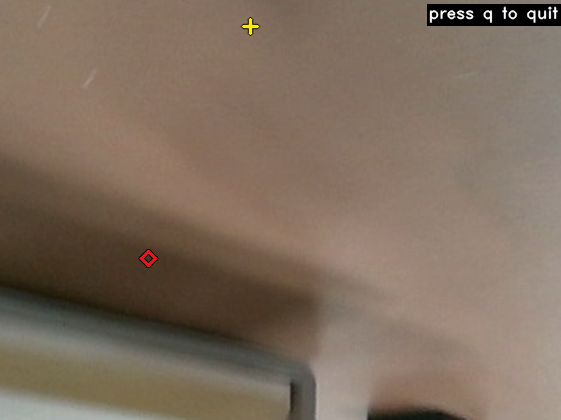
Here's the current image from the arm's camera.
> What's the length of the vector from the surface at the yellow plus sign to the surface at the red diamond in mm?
168
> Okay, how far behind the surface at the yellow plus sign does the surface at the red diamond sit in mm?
142
